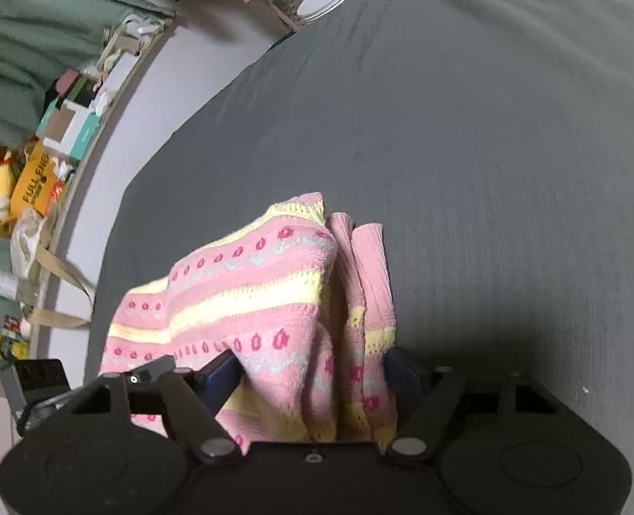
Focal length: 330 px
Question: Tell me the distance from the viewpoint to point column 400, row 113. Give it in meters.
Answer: 0.189 meters

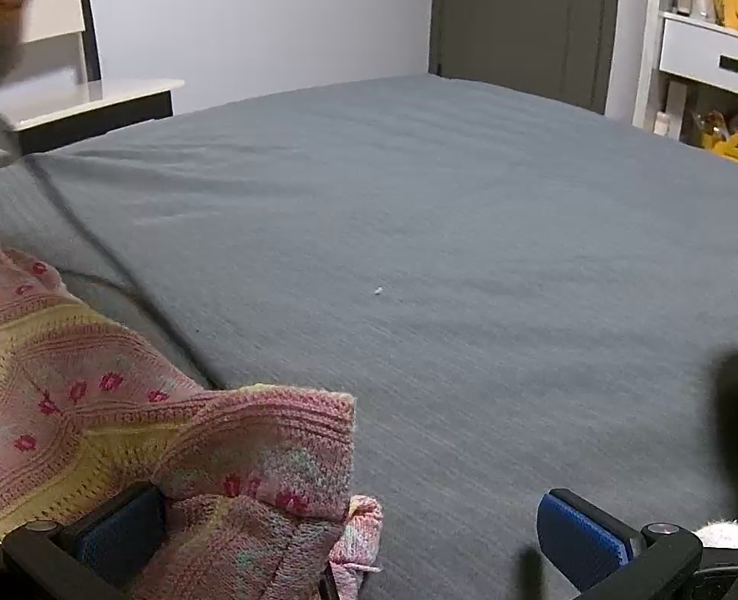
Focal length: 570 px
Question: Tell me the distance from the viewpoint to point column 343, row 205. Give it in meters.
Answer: 0.386 meters

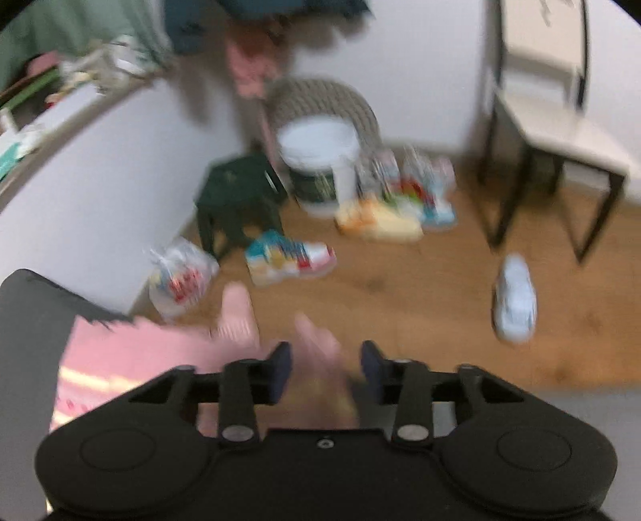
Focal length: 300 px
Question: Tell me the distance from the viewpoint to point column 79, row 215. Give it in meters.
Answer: 0.540 meters

